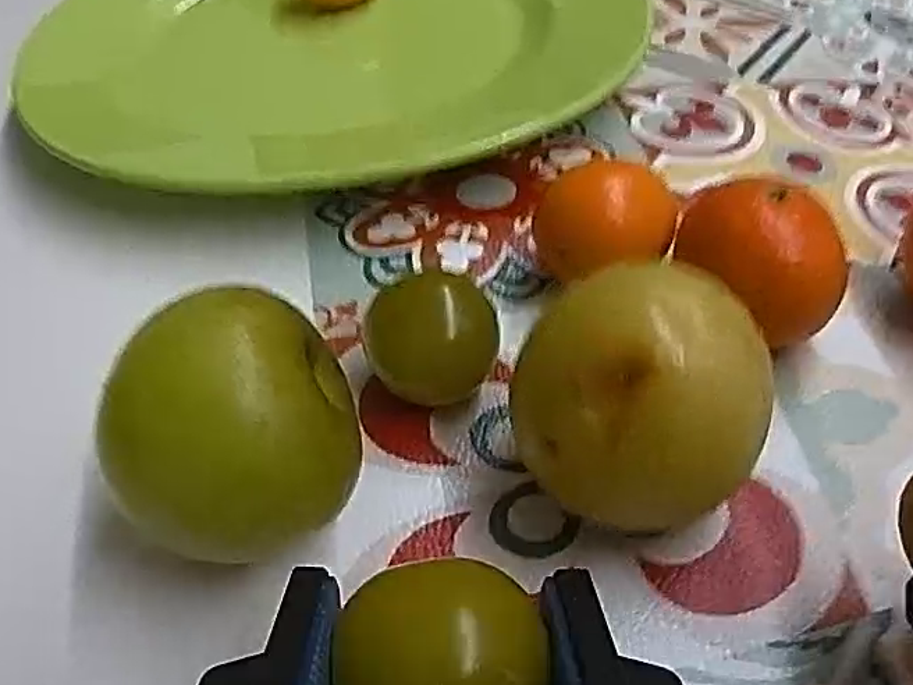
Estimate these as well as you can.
If the photo were flipped vertically, which side would the green apple be on, right or left?
=> Left.
After turning this image a quarter turn clockwise, is the green apple below or above the small green fruit at pixel (443,660)?
=> Above.
